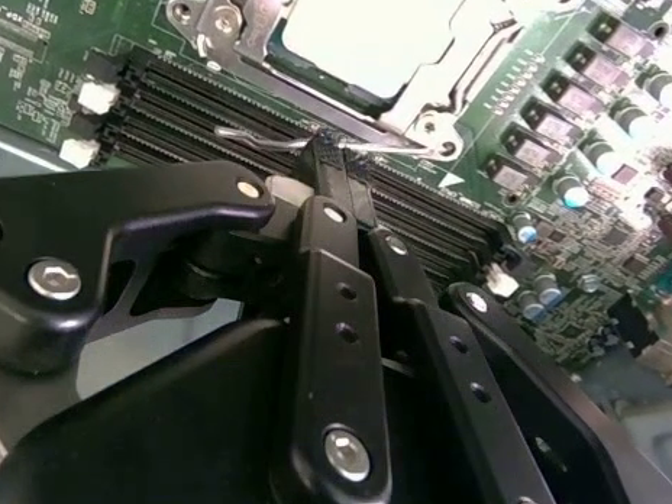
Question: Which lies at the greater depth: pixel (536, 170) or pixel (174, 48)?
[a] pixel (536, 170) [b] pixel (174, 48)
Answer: [a] pixel (536, 170)

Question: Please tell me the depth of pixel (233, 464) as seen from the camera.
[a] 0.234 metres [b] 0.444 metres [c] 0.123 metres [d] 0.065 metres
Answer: [d] 0.065 metres

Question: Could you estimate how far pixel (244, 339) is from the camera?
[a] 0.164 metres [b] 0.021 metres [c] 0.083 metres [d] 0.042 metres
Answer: [c] 0.083 metres

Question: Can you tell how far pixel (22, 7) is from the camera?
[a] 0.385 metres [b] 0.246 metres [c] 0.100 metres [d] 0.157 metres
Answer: [d] 0.157 metres

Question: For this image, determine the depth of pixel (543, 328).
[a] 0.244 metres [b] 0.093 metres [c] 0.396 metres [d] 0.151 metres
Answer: [a] 0.244 metres

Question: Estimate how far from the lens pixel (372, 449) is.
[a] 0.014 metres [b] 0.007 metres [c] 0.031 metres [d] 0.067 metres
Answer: [d] 0.067 metres

